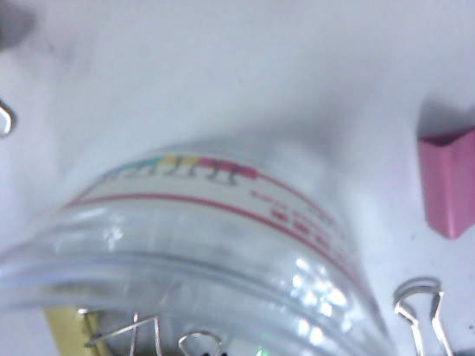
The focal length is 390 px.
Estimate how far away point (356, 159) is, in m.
0.107
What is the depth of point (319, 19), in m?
0.095
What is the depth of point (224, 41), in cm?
9.8
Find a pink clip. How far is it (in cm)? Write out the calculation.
Pixel: (455, 170)
Edge pixels: (453, 133), (464, 230)
Size in the image = sqrt((464 - 453)**2 + (230 - 133)**2) = 98 px
True size ~ 2.5 cm
Distance = focal length * true size / size in the image = 390 * 2.5 / 98 = 9.9 cm
